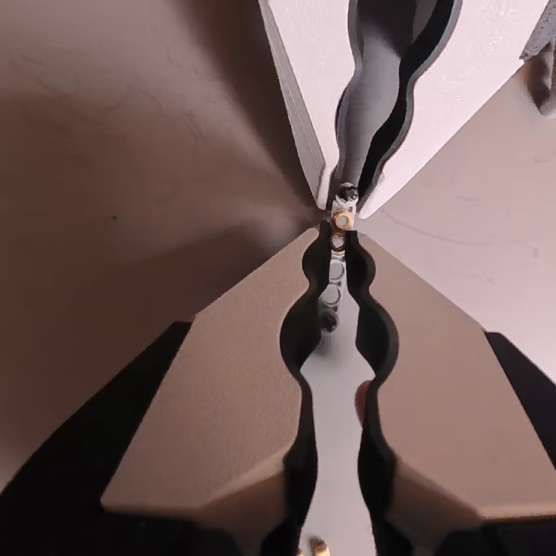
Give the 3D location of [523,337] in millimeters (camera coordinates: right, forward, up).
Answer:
(87, 158, -21)

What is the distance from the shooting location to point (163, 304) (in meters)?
0.173

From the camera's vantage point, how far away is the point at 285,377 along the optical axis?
3.30 inches

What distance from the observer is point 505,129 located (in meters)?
0.155

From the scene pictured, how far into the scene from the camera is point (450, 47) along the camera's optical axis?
0.353 ft

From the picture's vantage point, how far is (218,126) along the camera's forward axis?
6.57 inches

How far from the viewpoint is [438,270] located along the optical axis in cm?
16.1

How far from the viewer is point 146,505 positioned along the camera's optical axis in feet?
0.220

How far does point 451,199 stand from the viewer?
15.9 cm

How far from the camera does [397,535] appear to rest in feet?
0.547

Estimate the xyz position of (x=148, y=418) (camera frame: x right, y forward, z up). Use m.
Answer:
(-0.019, 0.079, -0.022)
